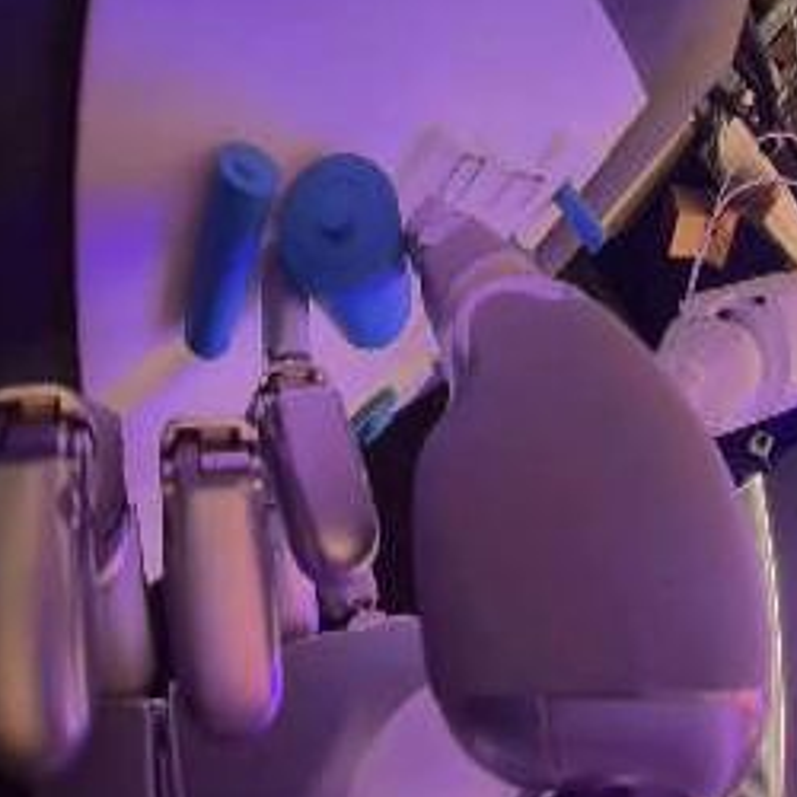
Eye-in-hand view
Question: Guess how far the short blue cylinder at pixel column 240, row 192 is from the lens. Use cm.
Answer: 8.1 cm

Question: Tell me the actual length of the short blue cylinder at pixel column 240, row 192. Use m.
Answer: 0.048 m

